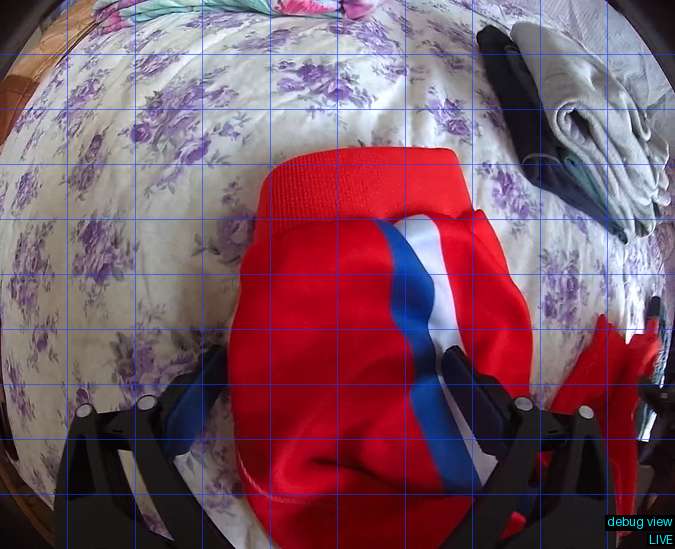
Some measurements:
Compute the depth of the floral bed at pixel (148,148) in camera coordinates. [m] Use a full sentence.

The depth of the floral bed at pixel (148,148) is 0.118 metres.

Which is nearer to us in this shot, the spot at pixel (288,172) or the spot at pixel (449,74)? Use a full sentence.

Comparing the spot at pixel (288,172) and the spot at pixel (449,74), the smaller distance from the camera belongs to the spot at pixel (288,172).

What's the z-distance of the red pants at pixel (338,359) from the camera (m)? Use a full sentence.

Seen from the camera, the red pants at pixel (338,359) lies at a depth of 0.089 metres.

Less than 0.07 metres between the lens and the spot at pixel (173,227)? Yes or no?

No

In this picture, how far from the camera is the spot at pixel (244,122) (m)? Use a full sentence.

The range from the camera to the spot at pixel (244,122) is 0.125 metres.

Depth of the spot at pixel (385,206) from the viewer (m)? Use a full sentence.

The z-distance from the camera to the spot at pixel (385,206) is 0.109 metres.

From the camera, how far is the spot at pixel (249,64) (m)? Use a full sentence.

The depth of the spot at pixel (249,64) is 0.136 metres.

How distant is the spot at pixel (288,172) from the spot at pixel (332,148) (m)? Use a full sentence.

Measured in 3D, the distance from the spot at pixel (332,148) to the spot at pixel (288,172) is 0.039 metres.

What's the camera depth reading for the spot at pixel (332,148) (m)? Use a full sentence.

From the viewpoint of this photo, the spot at pixel (332,148) is 0.130 metres away.

